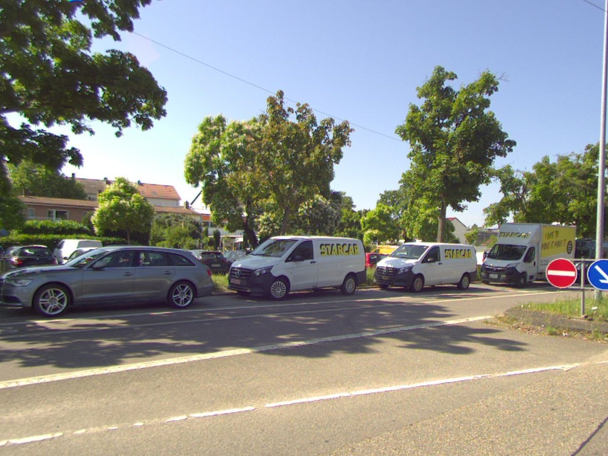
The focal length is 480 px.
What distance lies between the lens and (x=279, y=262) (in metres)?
14.4

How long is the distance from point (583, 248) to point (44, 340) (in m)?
33.6

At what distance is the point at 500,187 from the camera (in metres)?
29.7

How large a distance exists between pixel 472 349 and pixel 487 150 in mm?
18143

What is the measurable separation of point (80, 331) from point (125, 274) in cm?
323

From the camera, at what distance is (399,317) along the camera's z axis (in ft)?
33.8

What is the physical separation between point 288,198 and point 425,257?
19.3ft

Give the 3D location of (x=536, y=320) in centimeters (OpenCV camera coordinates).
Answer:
(460, 176, 945)

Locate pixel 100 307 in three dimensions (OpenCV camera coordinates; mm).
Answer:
(-4677, 1761, 11077)

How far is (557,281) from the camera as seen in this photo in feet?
33.2

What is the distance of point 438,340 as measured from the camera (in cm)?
785

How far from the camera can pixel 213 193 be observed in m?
42.9

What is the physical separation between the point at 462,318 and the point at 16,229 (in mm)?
38747

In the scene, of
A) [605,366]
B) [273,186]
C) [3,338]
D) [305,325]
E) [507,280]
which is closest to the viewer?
[605,366]

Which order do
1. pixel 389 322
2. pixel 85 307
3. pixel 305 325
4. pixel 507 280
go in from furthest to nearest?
pixel 507 280 > pixel 85 307 > pixel 389 322 > pixel 305 325

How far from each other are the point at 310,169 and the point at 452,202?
451 inches

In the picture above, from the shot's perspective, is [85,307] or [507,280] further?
[507,280]

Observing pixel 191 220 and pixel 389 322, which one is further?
pixel 191 220

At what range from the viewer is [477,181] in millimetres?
24988

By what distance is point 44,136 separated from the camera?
14.0 metres

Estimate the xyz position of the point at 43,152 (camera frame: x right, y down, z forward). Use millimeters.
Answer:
(-7061, -1963, 13283)

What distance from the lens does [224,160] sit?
42312 mm

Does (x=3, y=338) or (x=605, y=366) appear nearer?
(x=605, y=366)
